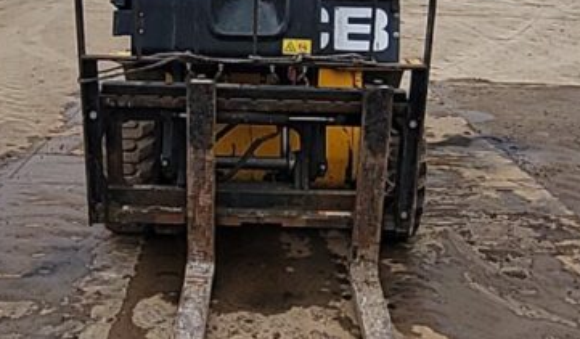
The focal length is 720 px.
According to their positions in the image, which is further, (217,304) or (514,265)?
(514,265)

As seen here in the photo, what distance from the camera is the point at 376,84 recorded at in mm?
3781

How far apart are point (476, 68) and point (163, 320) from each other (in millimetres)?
8414

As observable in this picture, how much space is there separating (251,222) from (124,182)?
0.74 meters

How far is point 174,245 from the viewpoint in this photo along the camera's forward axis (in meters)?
4.29

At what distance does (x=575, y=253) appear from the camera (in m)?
4.54

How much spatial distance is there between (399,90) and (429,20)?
0.54m

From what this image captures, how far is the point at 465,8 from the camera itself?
18.5 meters

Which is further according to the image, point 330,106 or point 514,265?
point 514,265

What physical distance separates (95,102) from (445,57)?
29.0 ft

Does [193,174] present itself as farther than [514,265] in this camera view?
No

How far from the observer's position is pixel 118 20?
159 inches

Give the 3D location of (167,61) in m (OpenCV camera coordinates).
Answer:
(-0.62, -0.55, 3.62)

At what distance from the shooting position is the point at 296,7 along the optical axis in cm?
379

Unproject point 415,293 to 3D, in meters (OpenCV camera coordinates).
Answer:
(0.66, 0.65, 3.90)

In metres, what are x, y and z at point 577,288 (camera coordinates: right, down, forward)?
(1.58, 0.65, 4.08)

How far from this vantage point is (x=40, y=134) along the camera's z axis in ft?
21.4

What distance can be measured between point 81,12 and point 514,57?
382 inches

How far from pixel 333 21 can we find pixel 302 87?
49 cm

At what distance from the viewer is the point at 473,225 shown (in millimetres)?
4870

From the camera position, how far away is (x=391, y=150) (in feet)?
13.3
